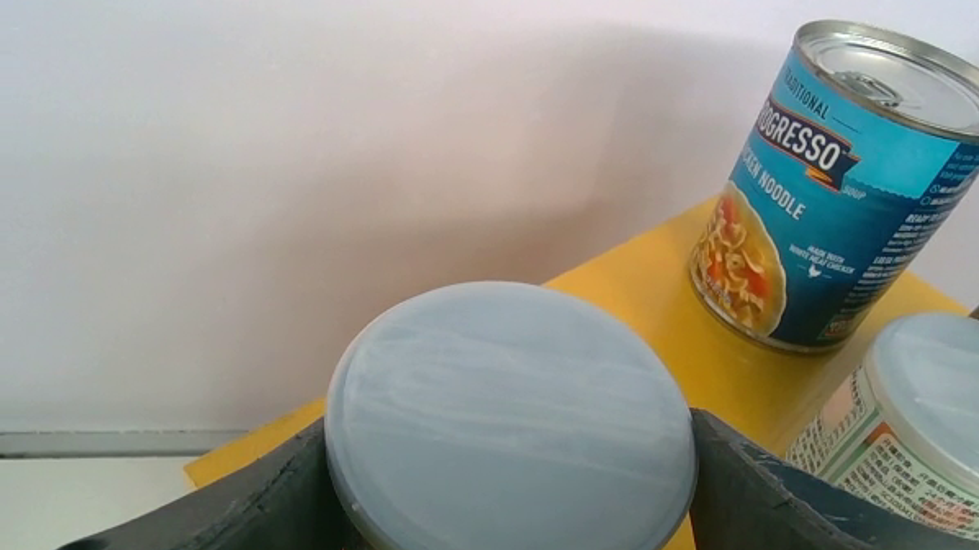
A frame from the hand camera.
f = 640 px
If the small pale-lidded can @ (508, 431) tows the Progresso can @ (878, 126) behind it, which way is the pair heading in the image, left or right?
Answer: Left
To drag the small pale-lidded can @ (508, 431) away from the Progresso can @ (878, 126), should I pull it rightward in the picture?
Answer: No
